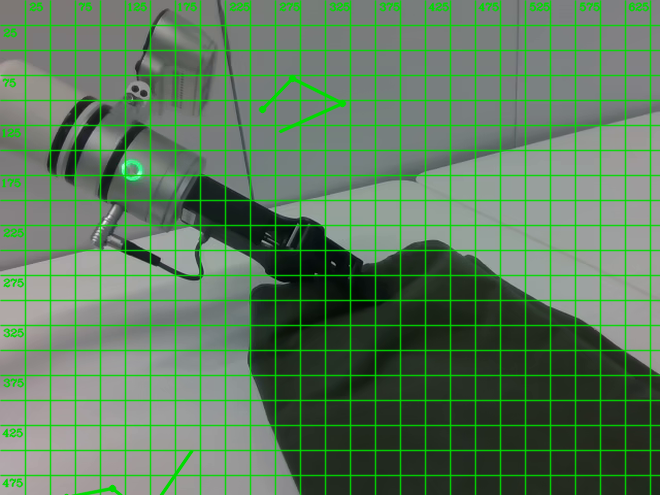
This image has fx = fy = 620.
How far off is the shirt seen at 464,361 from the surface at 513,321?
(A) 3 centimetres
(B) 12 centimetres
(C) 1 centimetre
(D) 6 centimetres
D

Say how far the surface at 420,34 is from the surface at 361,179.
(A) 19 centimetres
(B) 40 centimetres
A

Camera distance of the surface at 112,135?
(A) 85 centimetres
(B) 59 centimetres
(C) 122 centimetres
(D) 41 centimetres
D

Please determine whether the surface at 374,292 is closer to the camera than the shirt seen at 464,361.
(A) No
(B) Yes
A

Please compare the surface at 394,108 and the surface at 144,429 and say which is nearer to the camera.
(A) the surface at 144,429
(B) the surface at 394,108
A

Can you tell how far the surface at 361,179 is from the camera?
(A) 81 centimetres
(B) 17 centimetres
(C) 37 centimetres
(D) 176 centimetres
A

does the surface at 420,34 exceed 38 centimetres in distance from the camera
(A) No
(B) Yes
B

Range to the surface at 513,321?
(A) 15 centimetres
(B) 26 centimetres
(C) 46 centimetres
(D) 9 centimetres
C

